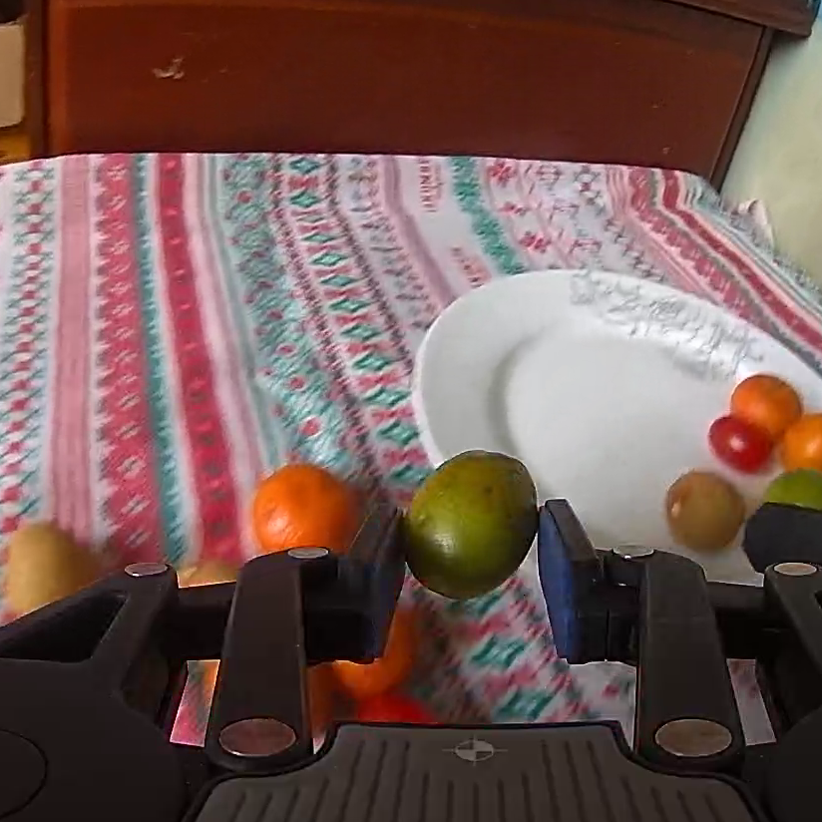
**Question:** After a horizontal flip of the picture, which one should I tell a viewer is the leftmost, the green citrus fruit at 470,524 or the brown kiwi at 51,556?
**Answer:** the green citrus fruit

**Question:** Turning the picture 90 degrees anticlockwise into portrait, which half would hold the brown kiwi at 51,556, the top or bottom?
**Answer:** bottom

